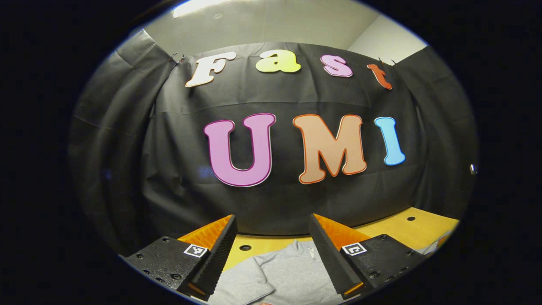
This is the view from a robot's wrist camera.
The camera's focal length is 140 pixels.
From where this photo was taken, how far away is the spot at (352, 92)?
About 57.8 cm.
Say which is more distant from the camera: the spot at (210, 232) or the spot at (347, 114).
The spot at (347, 114).
What's farther from the viewpoint: the spot at (346, 156) or the spot at (181, 69)?
The spot at (181, 69).
From the camera, how far is the spot at (372, 94)?
About 56.7 cm.
